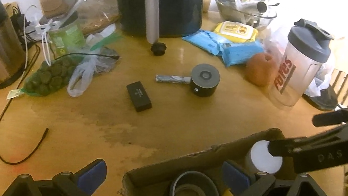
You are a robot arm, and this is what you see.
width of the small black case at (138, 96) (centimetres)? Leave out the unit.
3.5
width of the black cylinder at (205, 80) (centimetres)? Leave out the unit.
5.7
